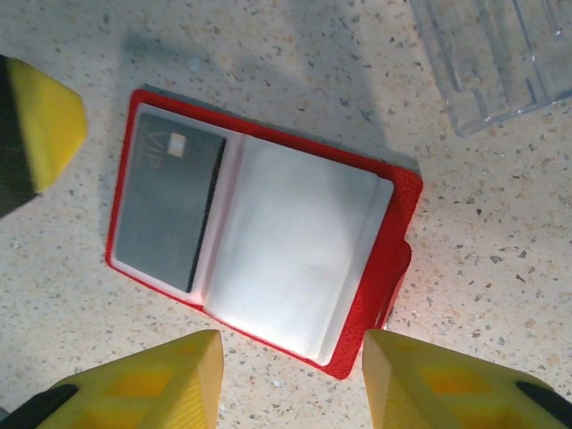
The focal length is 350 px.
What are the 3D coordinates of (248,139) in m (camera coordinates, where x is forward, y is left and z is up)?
(0.165, 0.018, 0.037)

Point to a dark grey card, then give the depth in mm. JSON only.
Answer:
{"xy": [170, 201], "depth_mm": 185}

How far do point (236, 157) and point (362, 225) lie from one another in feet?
0.22

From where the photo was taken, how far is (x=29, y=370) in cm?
26.0

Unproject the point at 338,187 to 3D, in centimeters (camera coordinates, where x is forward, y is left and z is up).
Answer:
(15.4, -2.2, 1.4)

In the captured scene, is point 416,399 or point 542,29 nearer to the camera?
point 416,399

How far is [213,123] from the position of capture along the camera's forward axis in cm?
17.5

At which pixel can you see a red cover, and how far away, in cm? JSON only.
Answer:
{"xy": [393, 241], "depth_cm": 15.4}

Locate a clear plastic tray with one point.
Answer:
(492, 53)

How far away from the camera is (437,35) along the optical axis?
0.463 feet

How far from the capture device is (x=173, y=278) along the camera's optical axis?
191mm

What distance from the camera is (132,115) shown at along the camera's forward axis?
0.19 metres

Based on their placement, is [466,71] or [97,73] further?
[97,73]

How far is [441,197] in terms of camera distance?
149 millimetres

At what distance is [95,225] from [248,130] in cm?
12.2

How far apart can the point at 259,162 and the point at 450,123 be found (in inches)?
3.30

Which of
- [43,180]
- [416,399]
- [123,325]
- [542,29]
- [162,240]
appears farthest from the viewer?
[123,325]

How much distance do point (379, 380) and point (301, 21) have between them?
0.15 meters

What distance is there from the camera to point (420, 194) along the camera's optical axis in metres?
0.15

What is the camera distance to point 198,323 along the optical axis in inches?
7.92
